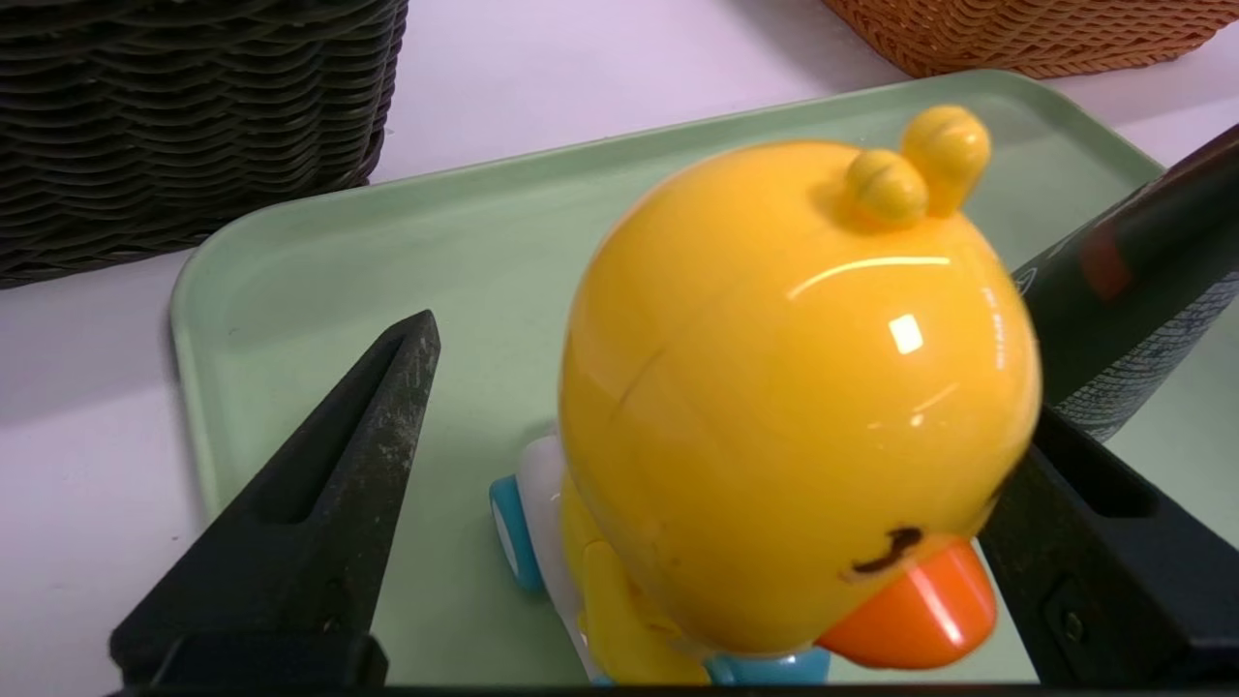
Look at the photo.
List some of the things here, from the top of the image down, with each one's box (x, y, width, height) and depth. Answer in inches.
1. dark brown wicker basket: [0, 0, 408, 288], 5.6 in
2. green plastic tray: [171, 72, 1068, 612], 7.1 in
3. yellow duck toy: [492, 106, 549, 577], 2.1 in
4. dark green bottle: [1013, 126, 226, 314], 4.6 in

